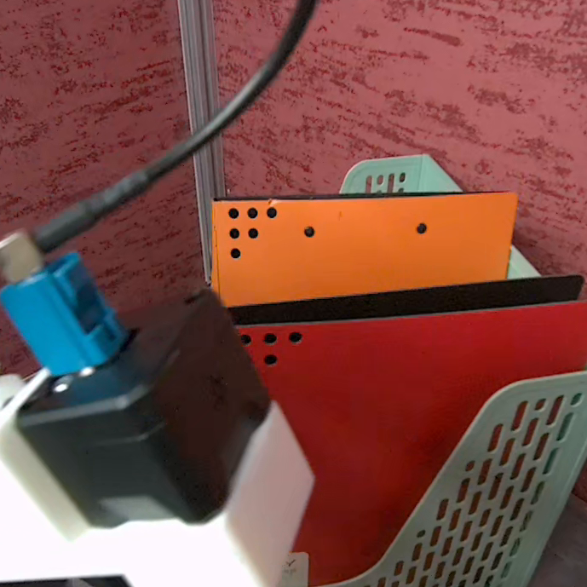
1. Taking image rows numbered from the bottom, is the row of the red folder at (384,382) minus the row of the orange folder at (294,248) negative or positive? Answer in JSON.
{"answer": "negative"}
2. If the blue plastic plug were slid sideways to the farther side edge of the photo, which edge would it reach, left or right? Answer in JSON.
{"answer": "right"}
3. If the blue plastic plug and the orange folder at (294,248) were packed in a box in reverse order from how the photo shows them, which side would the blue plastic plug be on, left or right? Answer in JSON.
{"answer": "right"}
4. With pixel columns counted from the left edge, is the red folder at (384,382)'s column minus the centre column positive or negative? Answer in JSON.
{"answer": "positive"}
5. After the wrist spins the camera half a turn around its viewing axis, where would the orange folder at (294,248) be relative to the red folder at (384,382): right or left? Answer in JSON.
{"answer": "right"}
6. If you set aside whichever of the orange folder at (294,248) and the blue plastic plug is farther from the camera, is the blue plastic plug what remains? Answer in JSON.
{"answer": "yes"}
